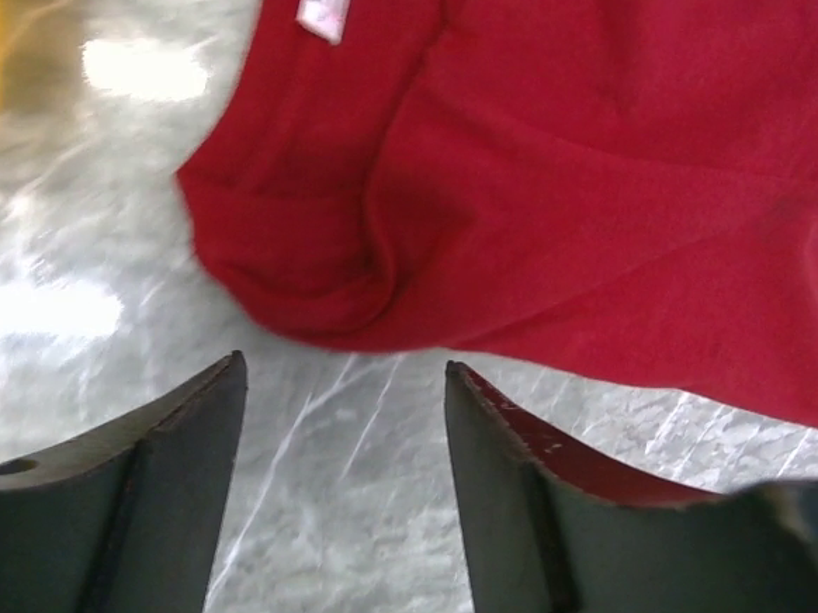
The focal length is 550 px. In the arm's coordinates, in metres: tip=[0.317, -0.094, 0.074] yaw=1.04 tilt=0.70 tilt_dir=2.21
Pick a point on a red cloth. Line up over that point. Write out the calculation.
Red cloth: pixel (551, 165)
Going straight down, the gripper lands at: (306, 323)
Error right in the image ≈ 0.098 m
Error up in the image ≈ 0.055 m
Image right, in the arm's axes = (cos(yaw), sin(yaw)) = (cos(1.04), sin(1.04)) = (0.506, 0.862)
Image up, in the arm's axes = (-sin(yaw), cos(yaw)) = (-0.862, 0.506)
Move = error right × image right + error up × image up = 0.098 × (0.506, 0.862) + 0.055 × (-0.862, 0.506) = (0.002, 0.112) m
Target = tip + move = (0.317, -0.094) + (0.002, 0.112) = (0.319, 0.018) m
Length of the move = √(0.002² + 0.112²) = 0.112 m
Already lined up (within 0.02 m)? 0.112 ≥ 0.02, so no
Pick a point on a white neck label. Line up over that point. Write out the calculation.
White neck label: pixel (322, 6)
Going straight down, the gripper lands at: (306, 323)
Error right in the image ≈ 0.005 m
Error up in the image ≈ 0.102 m
Image right, in the arm's axes = (cos(yaw), sin(yaw)) = (cos(1.04), sin(1.04)) = (0.506, 0.862)
Image up, in the arm's axes = (-sin(yaw), cos(yaw)) = (-0.862, 0.506)
Move = error right × image right + error up × image up = 0.005 × (0.506, 0.862) + 0.102 × (-0.862, 0.506) = (-0.085, 0.056) m
Target = tip + move = (0.317, -0.094) + (-0.085, 0.056) = (0.232, -0.038) m
Length of the move = √((-0.085)² + 0.056²) = 0.102 m
Already lined up (within 0.02 m)? 0.102 ≥ 0.02, so no
